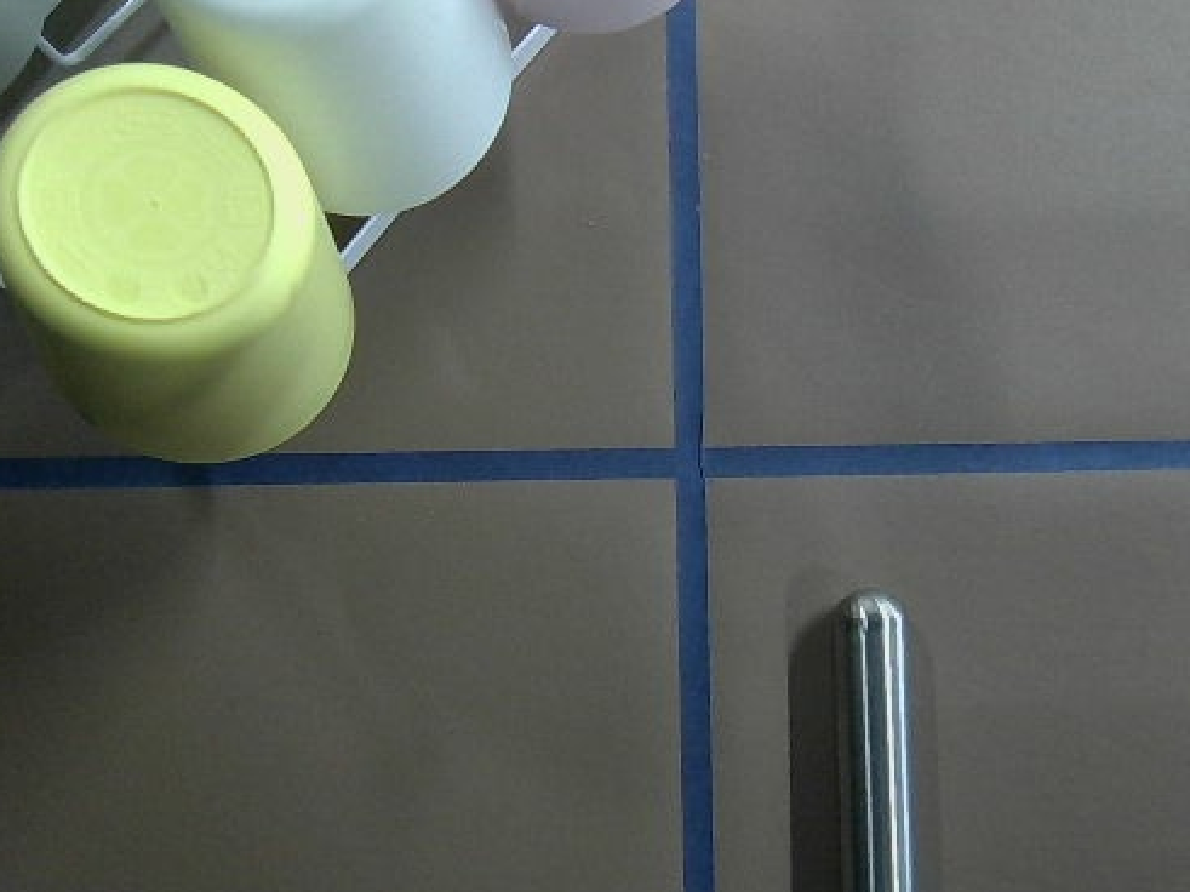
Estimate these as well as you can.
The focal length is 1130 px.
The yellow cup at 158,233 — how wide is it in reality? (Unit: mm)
~59 mm
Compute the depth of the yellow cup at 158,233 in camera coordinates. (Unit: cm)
~20.7 cm
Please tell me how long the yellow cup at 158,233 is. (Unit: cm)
~9.2 cm
